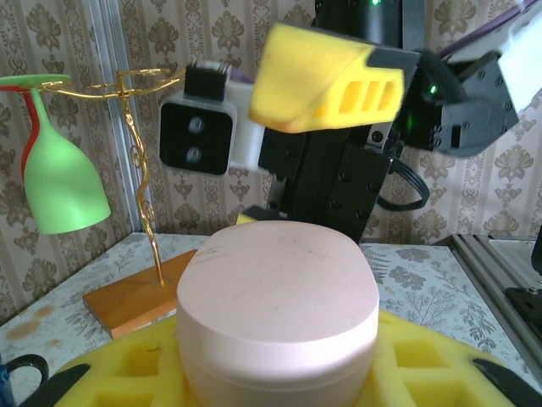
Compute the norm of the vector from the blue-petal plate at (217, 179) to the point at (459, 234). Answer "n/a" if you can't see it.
n/a
What's the depth to the point at (296, 83)?
~9.1 centimetres
Give a pixel on the case, and its distance along the optical axis in centimetres. Answer "n/a" if you can't see it.
(279, 297), 5.7 centimetres
